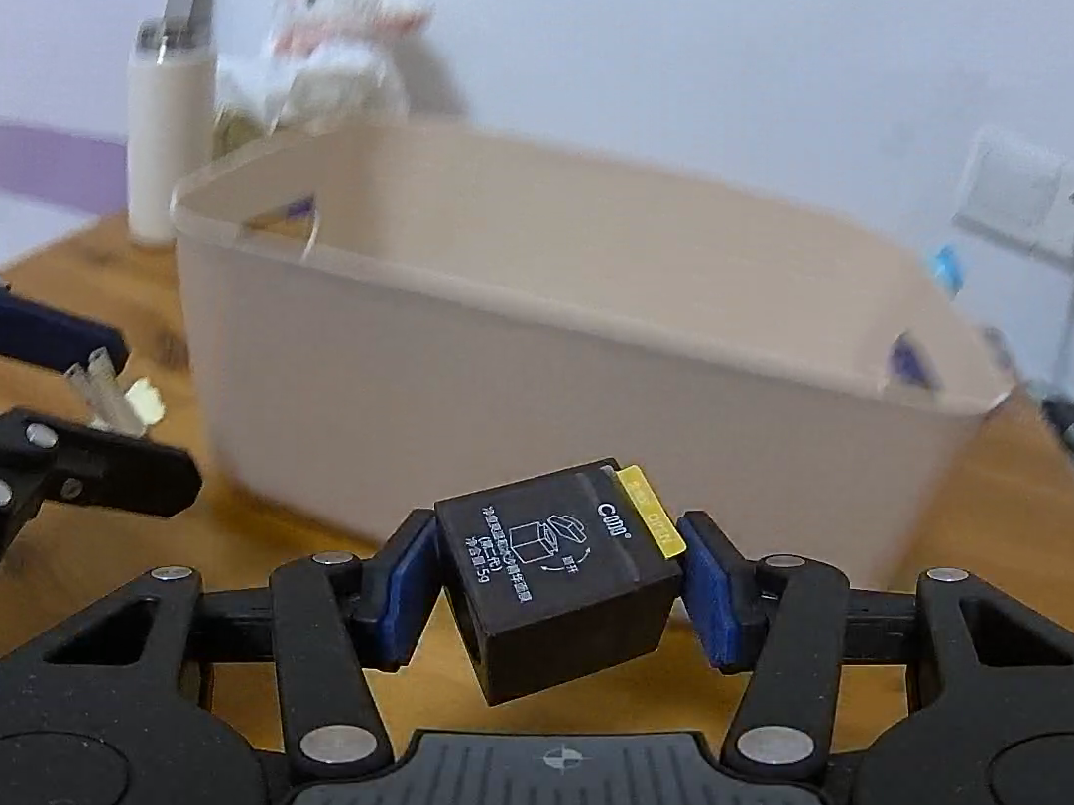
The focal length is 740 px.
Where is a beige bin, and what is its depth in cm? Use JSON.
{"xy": [492, 308], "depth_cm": 19.6}
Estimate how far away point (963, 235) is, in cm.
61.9
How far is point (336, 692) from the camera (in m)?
0.07
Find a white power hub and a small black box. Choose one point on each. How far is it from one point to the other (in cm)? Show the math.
White power hub: pixel (1025, 196), depth ≈ 58.2 cm
Small black box: pixel (563, 581), depth ≈ 11.8 cm
Offset in the image plane ≈ 47.4 cm
Depth offset = 58.2 − 11.8 = 46.4 cm
Distance = √(offset in the image plane² + depth offset²) = √(47.4² + 46.4²) = 66.3 cm
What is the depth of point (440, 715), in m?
0.22
